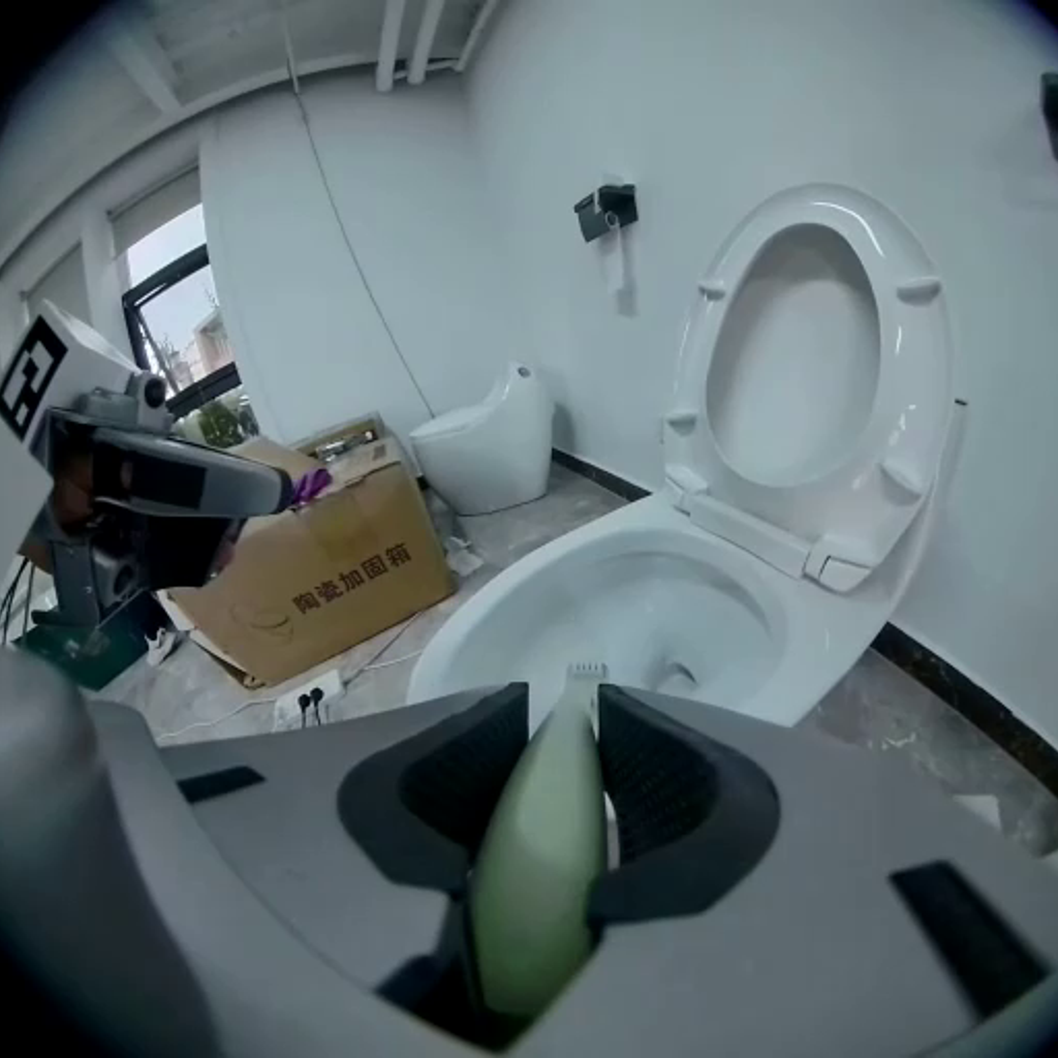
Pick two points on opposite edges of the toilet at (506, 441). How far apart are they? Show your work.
Physical size ≈ 64.1 cm
Endpoints: (437, 491), (552, 410)
Size in pixels = √((552 − 437)² + (491 − 410)²) = 141 px
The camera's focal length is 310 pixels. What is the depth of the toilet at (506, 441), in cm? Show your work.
Depth = focal length × physical size / size in pixels = 310 × 64.1 / 141 = 140.9 cm
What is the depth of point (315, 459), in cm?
104.4
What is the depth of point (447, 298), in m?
1.446
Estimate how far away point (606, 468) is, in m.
1.423
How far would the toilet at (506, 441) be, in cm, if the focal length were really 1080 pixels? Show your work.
Depth = focal length × physical size / size in pixels = 1080 × 64.1 / 141 = 491.0 cm
